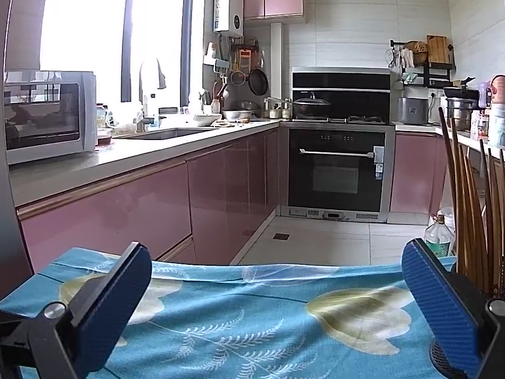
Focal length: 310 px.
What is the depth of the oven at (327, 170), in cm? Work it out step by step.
Real span: about 83.5 cm
Endpoints: (287, 169), (392, 174)
Span in pixels = sqrt((392 - 287)^2 + (174 - 169)^2) = 105 px
Distance from the camera = focal length * real span / span in pixels = 310 * 83.5 / 105 = 246.5 cm
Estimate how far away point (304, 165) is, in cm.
249.1
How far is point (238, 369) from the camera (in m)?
0.236
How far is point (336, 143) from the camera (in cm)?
239.3
